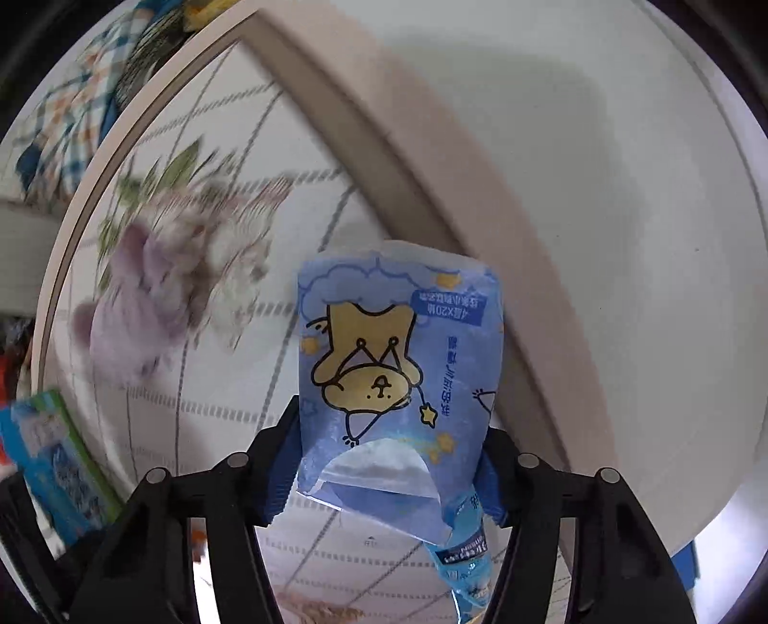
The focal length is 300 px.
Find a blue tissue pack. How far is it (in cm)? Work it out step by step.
Position in the image: (394, 365)
Opposite edges: (299, 393), (495, 393)
Size in the image = 495 - 299 = 196 px
True size ~ 5.8 cm
Distance = focal length * true size / size in the image = 300 * 5.8 / 196 = 8.9 cm
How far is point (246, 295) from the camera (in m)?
0.116
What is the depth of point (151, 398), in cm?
13.8
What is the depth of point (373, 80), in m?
0.091
